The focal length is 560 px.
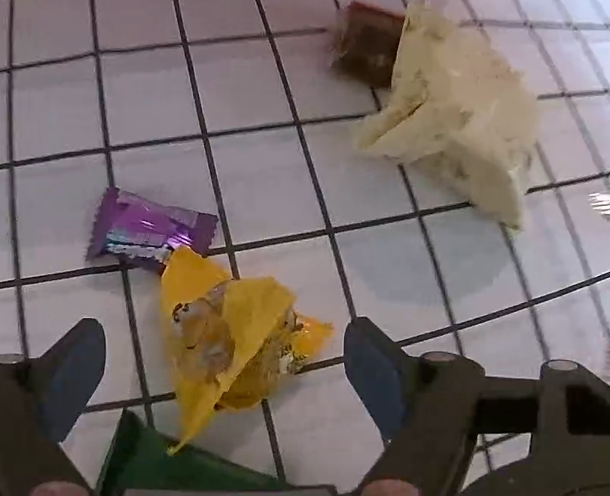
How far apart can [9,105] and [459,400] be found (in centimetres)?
19.7

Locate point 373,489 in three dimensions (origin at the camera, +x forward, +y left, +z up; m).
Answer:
(0.066, -0.009, -0.030)

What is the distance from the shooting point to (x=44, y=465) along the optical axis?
65mm

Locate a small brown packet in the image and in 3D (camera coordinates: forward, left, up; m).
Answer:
(364, 44), at (0.219, -0.026, 0.082)

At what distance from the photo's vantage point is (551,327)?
22.0cm

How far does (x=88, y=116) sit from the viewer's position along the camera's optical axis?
0.671ft

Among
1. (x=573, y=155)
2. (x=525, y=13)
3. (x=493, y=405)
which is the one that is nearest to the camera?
(x=493, y=405)

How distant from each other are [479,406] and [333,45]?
177mm

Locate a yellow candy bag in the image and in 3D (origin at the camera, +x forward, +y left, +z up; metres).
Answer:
(232, 345), at (0.140, 0.018, -0.025)

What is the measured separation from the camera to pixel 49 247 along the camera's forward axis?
18.4 centimetres

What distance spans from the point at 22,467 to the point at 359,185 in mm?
176

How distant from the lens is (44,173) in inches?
7.57

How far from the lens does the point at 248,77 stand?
227 mm

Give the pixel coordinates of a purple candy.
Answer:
[149,228]

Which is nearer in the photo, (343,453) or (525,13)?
(343,453)

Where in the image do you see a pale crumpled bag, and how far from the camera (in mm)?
(458, 108), 193 mm

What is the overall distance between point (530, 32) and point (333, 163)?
0.508 feet

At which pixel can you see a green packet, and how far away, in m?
[172, 466], 0.165 m

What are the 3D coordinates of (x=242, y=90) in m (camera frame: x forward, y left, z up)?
(0.224, 0.025, 0.065)

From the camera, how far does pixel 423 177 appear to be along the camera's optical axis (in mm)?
229

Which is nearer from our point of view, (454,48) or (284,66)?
(454,48)

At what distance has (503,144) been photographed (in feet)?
0.655
